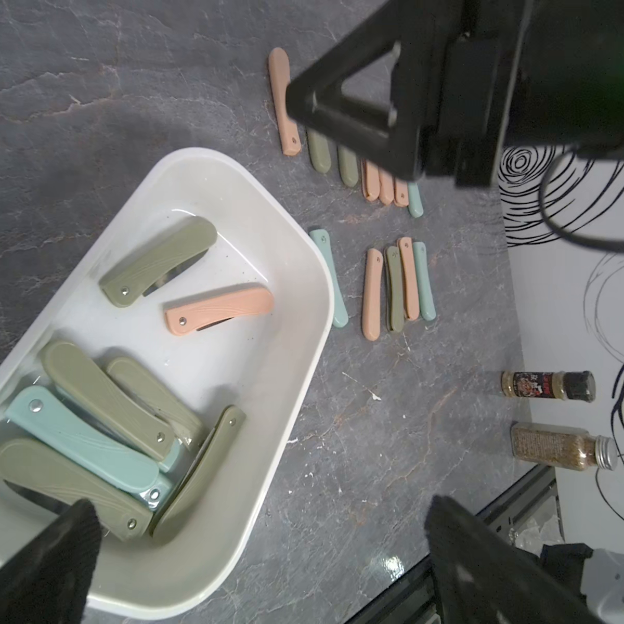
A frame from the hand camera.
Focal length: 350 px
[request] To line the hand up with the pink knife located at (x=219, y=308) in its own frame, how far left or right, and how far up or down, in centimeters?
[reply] To center the pink knife located at (x=219, y=308) on the tool axis, the gripper moves 3.4 centimeters left and 3.5 centimeters down.
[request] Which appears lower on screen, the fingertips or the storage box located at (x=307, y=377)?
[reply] In the picture, the fingertips appear lower than the storage box located at (x=307, y=377).
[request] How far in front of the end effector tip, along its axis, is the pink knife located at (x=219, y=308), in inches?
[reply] Approx. 7.6 inches.
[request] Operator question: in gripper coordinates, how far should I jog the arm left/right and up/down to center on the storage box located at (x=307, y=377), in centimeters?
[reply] The gripper should go 3.4 centimeters right and 6.5 centimeters down.
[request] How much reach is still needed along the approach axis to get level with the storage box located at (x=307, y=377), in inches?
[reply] Approx. 5.8 inches.
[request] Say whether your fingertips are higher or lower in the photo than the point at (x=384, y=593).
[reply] In the photo, the fingertips appear higher than the point at (x=384, y=593).
